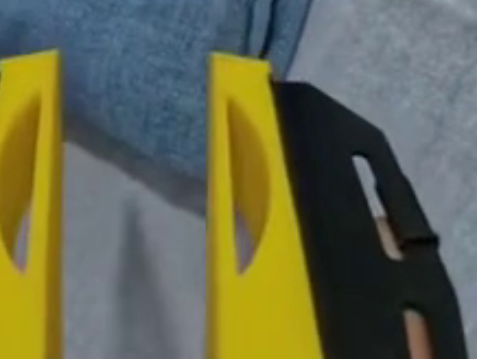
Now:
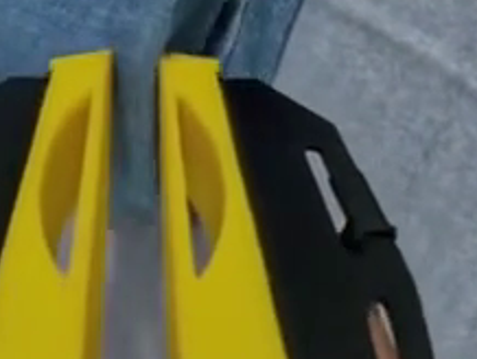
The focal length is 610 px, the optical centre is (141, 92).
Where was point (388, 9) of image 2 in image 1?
out of view
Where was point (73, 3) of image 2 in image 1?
out of view
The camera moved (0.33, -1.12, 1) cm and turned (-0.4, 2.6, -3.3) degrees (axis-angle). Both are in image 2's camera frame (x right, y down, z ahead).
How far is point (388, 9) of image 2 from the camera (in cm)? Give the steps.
In image 1: out of view, so can't triangulate
Estimated depth ~ 16.5 cm
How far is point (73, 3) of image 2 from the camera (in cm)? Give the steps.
In image 1: out of view, so can't triangulate
Estimated depth ~ 23.0 cm
